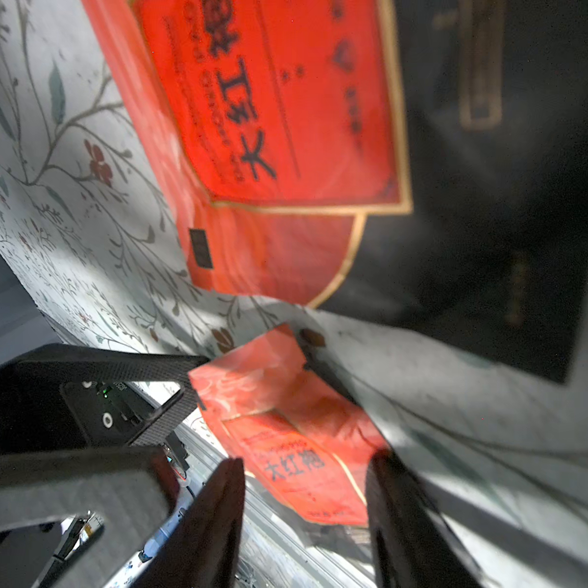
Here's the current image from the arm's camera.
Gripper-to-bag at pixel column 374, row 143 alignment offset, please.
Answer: Right 0.9 centimeters and up 8.4 centimeters
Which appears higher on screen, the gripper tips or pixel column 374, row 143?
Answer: Pixel column 374, row 143
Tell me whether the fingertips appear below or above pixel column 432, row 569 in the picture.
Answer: Above
